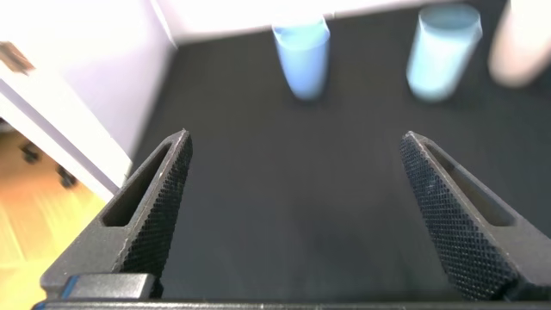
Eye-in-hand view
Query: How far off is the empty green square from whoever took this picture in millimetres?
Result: not in this picture
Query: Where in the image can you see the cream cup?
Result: (525, 43)
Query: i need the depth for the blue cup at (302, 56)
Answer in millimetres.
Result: 402 mm
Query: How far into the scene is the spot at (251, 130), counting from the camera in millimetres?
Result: 444 mm
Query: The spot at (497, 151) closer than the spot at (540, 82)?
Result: yes
